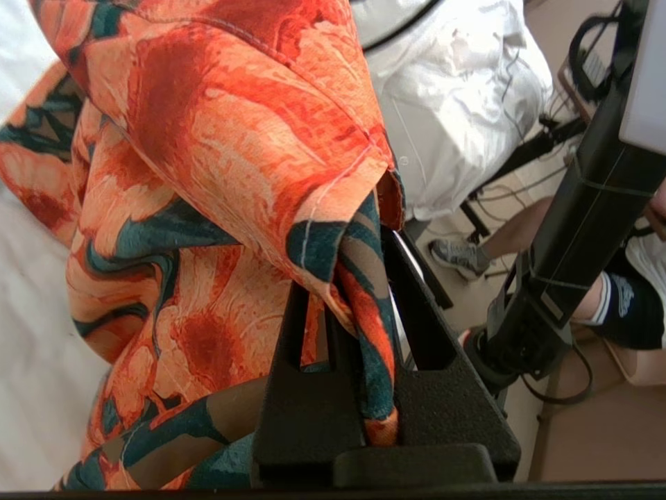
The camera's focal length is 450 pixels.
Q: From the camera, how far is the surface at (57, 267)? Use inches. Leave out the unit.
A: 15
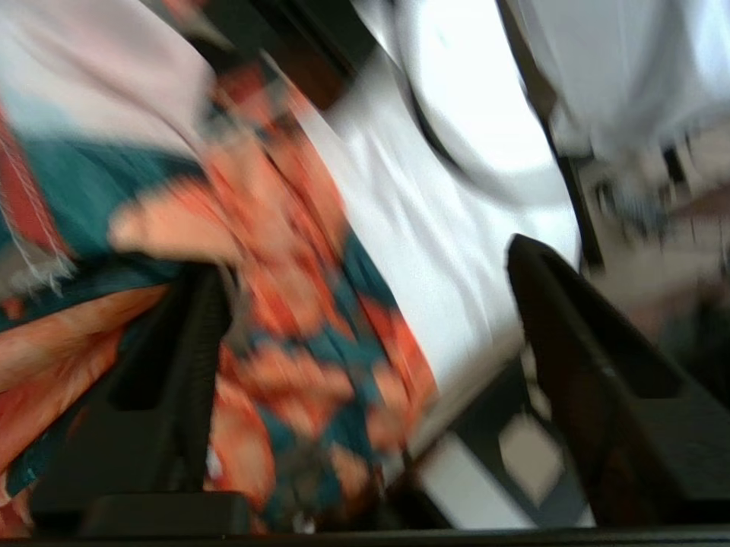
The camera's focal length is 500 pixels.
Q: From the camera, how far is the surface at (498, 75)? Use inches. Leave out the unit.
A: 21
